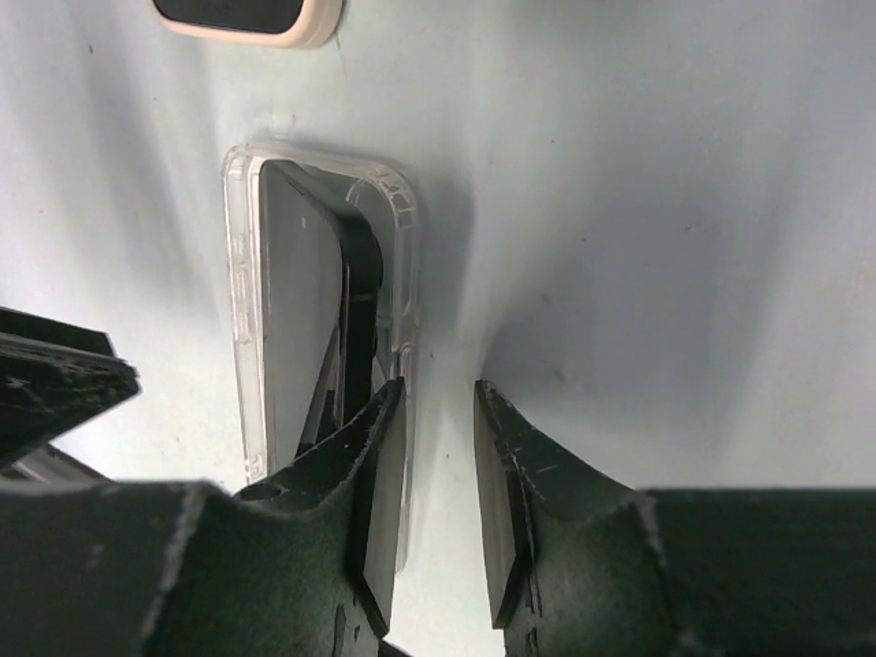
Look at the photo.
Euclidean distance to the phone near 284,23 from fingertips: 4 inches
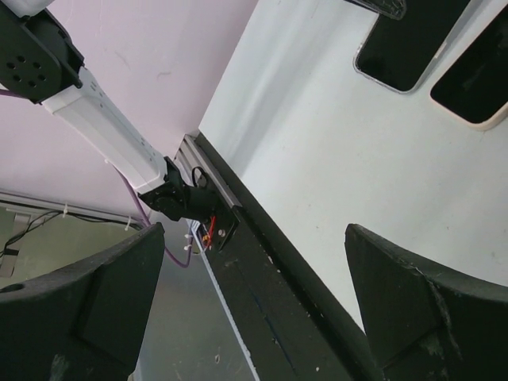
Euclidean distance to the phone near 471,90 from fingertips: 10 inches
